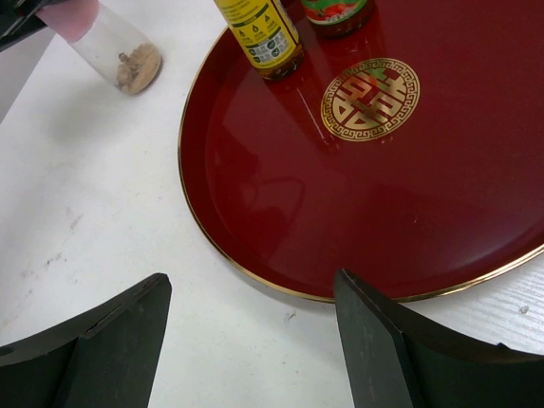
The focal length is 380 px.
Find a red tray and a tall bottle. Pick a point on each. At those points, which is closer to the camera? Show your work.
Red tray: pixel (421, 184), depth ~ 23.0 cm
Tall bottle: pixel (265, 32), depth ~ 26.9 cm
Comparison: 23.0 < 26.9
Closer to the camera: red tray
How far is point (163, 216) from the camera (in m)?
0.326
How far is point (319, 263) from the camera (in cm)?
24.3
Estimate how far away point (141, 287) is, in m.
0.125
